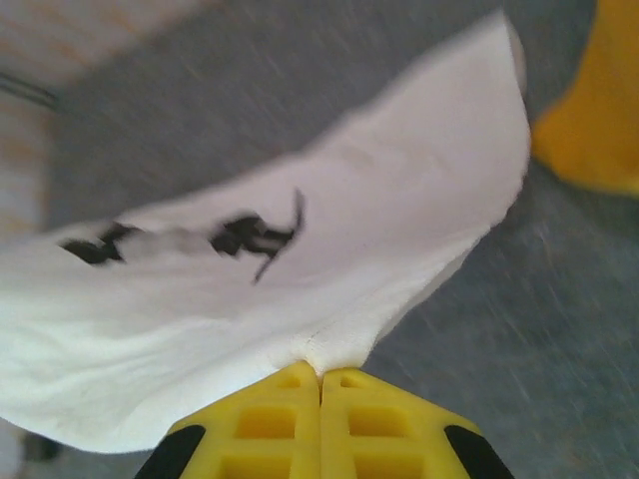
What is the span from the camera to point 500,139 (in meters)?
0.320

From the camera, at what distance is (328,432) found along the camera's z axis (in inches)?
2.43

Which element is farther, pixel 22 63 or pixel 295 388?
pixel 22 63

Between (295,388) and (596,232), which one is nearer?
(295,388)

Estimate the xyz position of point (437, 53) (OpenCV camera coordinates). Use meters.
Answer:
(0.106, -0.169, 0.359)

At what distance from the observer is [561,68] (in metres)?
0.306

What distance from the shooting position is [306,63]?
0.434 m

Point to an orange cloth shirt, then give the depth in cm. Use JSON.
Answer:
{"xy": [594, 110], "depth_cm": 25.9}

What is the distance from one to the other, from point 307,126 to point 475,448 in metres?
0.397

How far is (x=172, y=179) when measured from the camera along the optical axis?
524 mm

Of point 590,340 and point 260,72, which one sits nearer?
point 590,340

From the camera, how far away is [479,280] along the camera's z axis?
1.042 feet

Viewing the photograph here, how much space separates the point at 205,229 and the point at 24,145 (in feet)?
1.795

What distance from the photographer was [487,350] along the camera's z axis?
1.012ft

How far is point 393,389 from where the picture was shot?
0.076 meters

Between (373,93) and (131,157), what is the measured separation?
1.269ft

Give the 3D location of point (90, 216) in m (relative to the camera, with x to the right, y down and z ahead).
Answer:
(-0.368, -0.032, 0.611)

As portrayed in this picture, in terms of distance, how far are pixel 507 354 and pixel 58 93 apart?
0.835 metres
